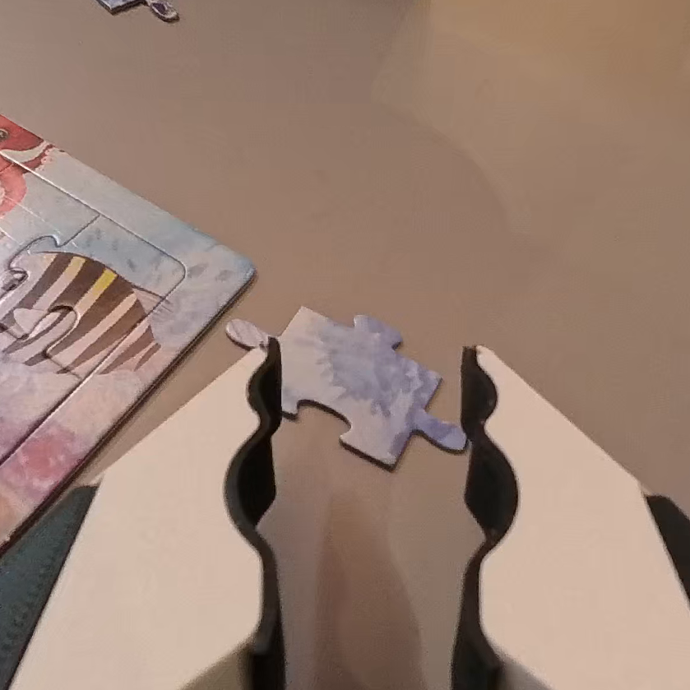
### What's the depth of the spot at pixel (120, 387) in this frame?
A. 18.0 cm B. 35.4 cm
A. 18.0 cm

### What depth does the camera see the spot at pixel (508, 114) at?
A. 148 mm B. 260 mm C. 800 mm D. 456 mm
B. 260 mm

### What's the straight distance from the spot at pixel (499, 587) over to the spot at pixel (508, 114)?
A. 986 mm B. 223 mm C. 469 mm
B. 223 mm

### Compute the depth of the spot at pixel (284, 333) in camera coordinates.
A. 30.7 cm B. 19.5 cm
B. 19.5 cm

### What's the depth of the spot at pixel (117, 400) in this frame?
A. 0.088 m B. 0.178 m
B. 0.178 m

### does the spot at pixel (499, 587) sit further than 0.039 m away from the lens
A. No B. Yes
B. Yes

